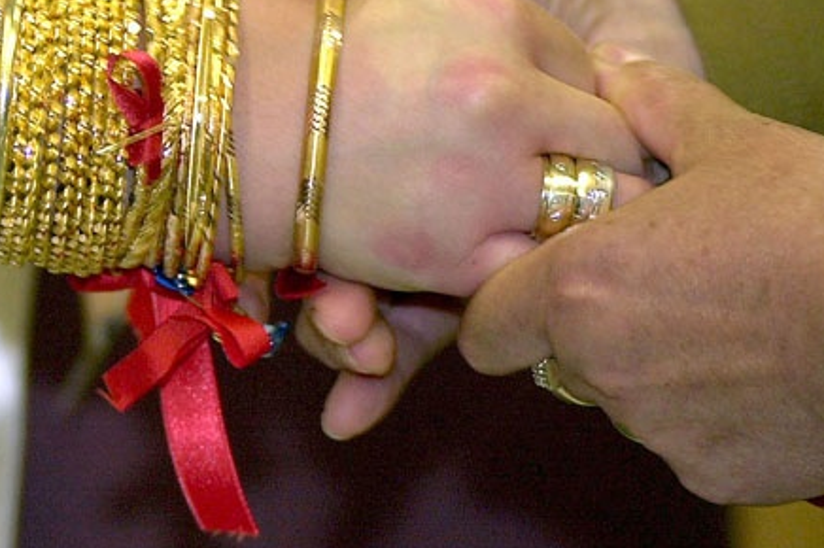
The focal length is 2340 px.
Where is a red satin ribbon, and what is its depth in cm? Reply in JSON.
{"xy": [188, 380], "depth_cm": 55.5}
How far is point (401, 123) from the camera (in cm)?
53.9
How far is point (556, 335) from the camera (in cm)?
53.2
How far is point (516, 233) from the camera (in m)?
0.557
